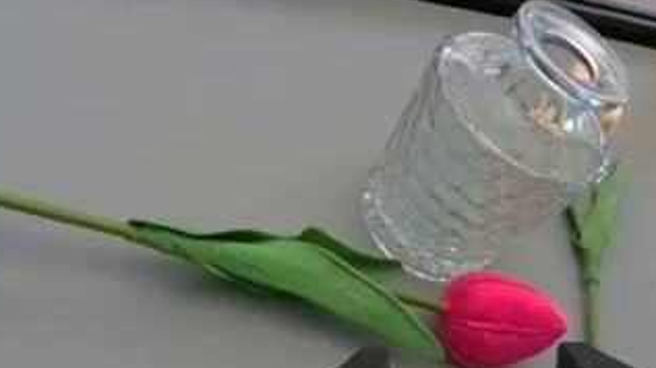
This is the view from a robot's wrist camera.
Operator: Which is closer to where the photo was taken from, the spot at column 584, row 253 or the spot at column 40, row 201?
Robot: The spot at column 40, row 201
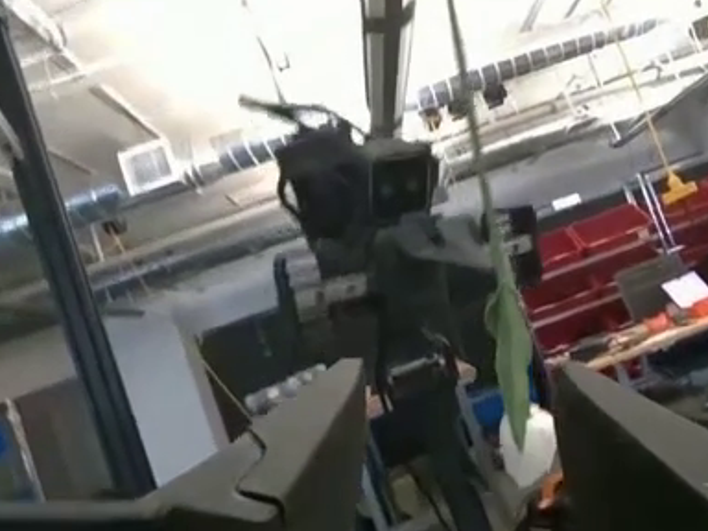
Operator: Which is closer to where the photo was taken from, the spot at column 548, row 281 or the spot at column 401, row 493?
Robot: The spot at column 401, row 493
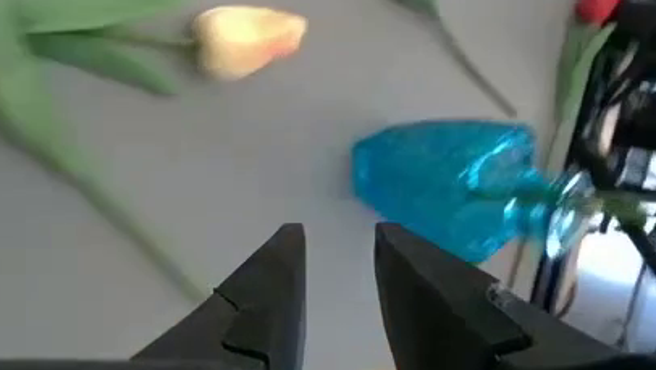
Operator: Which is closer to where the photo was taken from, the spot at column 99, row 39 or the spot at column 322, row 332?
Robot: The spot at column 99, row 39
